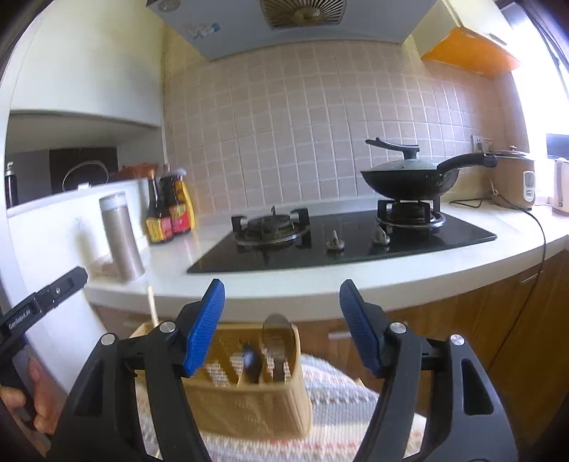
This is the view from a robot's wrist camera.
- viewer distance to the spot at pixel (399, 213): 55.8 cm
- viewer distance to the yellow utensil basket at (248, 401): 13.2 cm
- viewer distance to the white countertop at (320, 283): 33.1 cm
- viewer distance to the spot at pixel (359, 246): 43.7 cm
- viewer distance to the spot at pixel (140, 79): 60.8 cm
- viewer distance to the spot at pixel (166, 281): 39.7 cm
